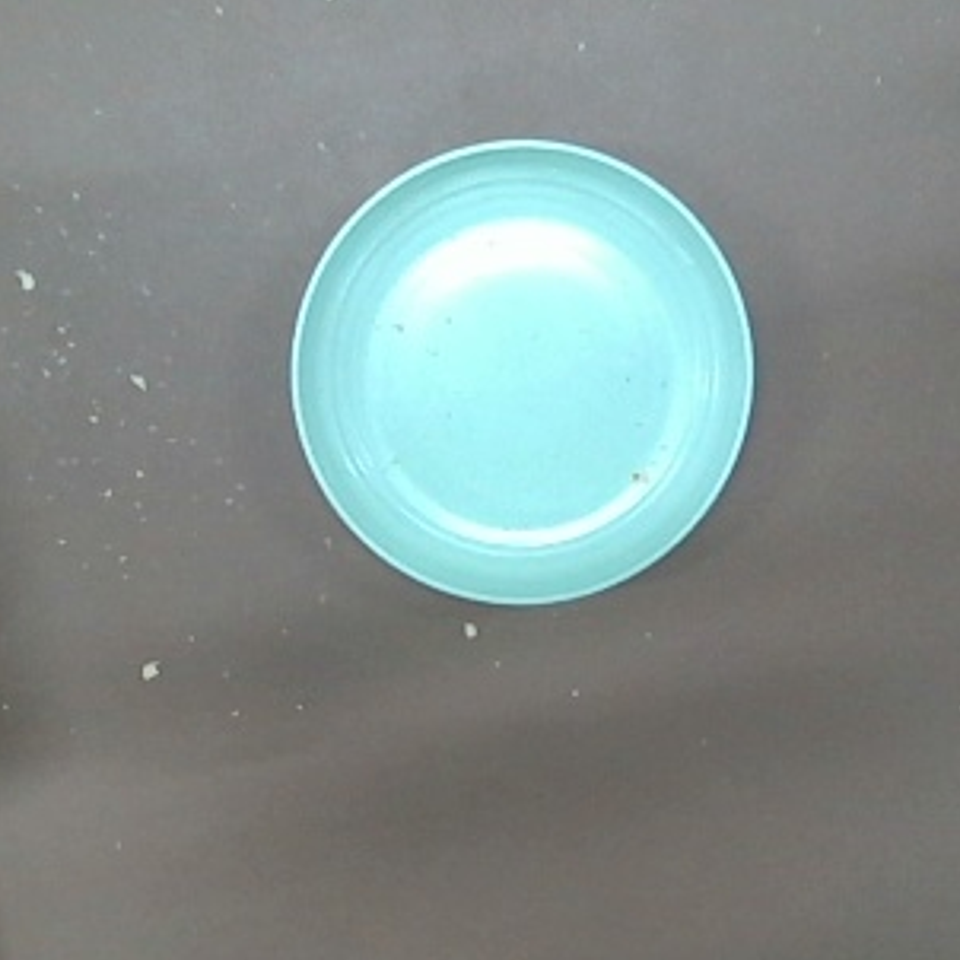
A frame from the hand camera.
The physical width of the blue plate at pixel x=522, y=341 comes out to eight inches.
